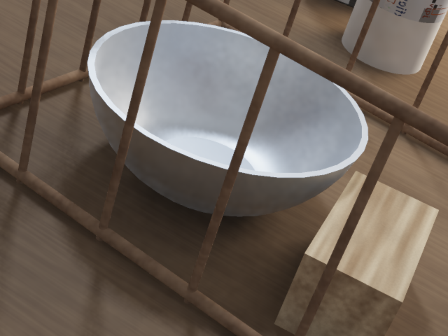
How much more distant than the block @ (362, 265) is point (171, 112)?
[A] 0.11 metres
[B] 0.38 metres
[C] 0.17 metres
[D] 0.25 metres
Answer: [A] 0.11 metres
How much more distant than point (409, 110) is point (174, 134)?
[A] 0.10 metres
[B] 0.17 metres
Answer: [B] 0.17 metres
How much more distant than point (376, 163) is the bowl @ (212, 115)?
[A] 0.18 metres
[B] 0.10 metres
[C] 0.06 metres
[D] 0.31 metres
Answer: [A] 0.18 metres
depth from camera for point (346, 241)
[A] 0.29 metres
[B] 0.18 metres
[C] 0.45 metres
Answer: [A] 0.29 metres
